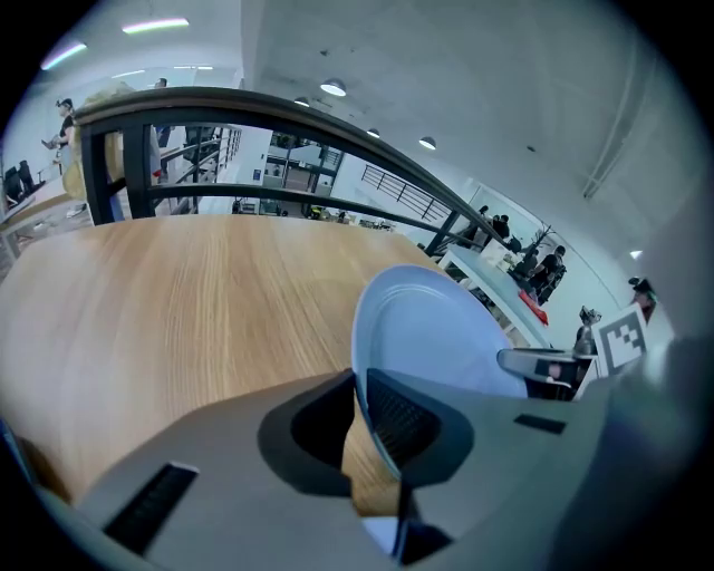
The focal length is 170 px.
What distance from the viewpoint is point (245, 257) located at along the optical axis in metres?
0.23

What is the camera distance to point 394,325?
0.16 metres

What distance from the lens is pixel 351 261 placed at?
331mm

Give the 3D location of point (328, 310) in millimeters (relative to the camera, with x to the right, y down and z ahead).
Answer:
(-37, 31, 221)

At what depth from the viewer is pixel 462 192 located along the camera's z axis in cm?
437.9

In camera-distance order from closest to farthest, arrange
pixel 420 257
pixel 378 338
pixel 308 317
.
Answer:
1. pixel 378 338
2. pixel 308 317
3. pixel 420 257

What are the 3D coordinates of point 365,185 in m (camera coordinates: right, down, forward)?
(0.384, -4.454, 6.664)

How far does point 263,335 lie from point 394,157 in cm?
60.0

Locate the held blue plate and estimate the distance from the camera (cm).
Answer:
(441, 336), 17.7 cm

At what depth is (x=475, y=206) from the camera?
442.6 cm

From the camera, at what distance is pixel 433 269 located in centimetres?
49.2

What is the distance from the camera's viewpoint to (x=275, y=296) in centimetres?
20.3

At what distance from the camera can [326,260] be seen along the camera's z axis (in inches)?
11.82

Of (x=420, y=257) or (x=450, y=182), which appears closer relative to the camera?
(x=420, y=257)

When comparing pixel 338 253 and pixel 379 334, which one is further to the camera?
pixel 338 253

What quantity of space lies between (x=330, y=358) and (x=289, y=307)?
81 mm

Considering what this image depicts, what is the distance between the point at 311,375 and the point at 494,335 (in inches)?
9.24

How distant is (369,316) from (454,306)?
135mm
